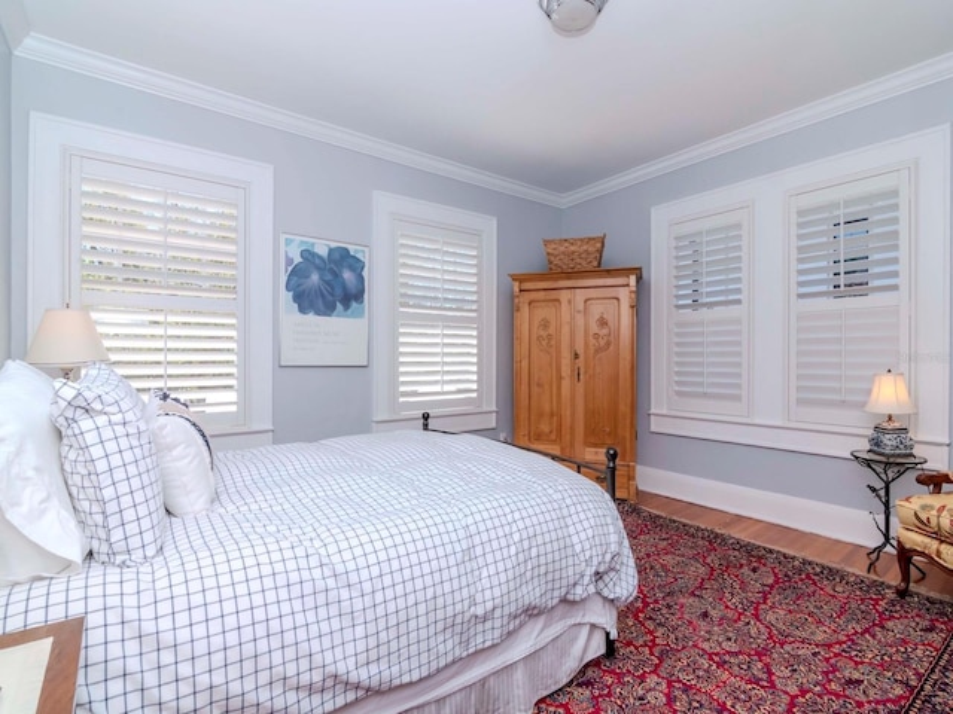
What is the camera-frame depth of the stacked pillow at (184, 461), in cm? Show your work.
Opposite edges: (163, 391), (186, 516)
Real size across the line of sight ≈ 37.8 cm
Size in pixels = √((186 − 163)² + (516 − 391)²) = 127 px
Focal length ≈ 480 px
Distance from the camera = focal length × real size / size in pixels = 480 × 37.8 / 127 = 142.9 cm
